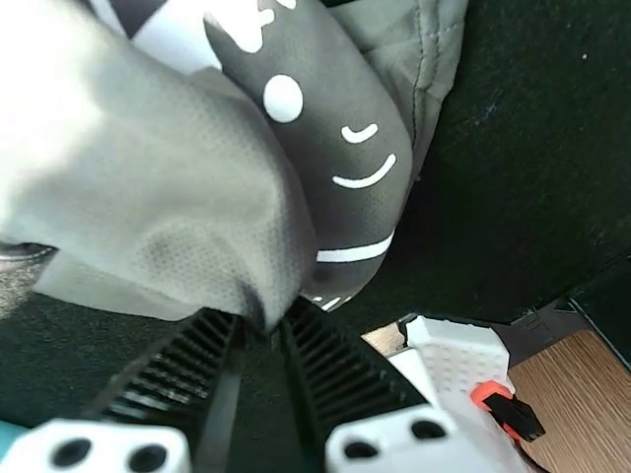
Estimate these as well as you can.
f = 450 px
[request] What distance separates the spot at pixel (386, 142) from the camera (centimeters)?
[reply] 15.7 cm.
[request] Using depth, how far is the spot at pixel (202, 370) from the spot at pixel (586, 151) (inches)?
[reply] I get 7.2 in.
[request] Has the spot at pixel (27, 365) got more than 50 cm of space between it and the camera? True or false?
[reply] False.
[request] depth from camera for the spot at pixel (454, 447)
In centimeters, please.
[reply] Estimated at 8.4 cm.
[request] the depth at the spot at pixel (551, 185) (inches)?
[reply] Around 8.0 in.
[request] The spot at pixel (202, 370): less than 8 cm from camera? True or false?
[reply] False.
